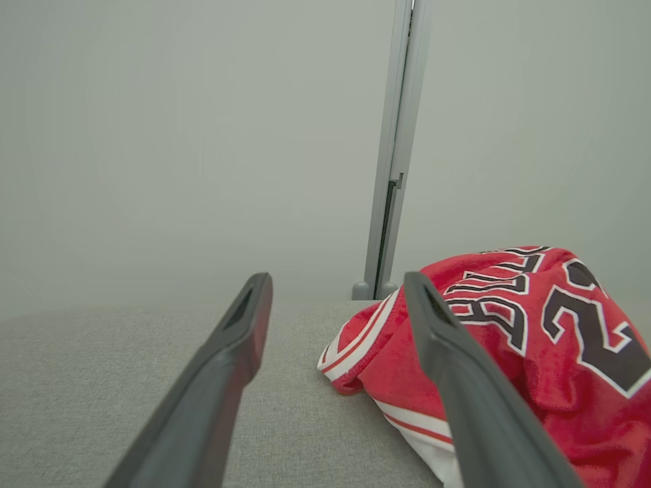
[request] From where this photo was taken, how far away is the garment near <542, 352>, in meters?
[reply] about 0.185 meters
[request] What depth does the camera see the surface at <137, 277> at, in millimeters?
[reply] about 720 millimeters
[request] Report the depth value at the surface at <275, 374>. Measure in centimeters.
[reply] about 30.6 centimeters
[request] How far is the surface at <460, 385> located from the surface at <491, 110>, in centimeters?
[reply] about 74.7 centimeters
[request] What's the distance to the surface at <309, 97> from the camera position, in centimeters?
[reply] about 63.7 centimeters
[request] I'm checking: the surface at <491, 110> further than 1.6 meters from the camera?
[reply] no
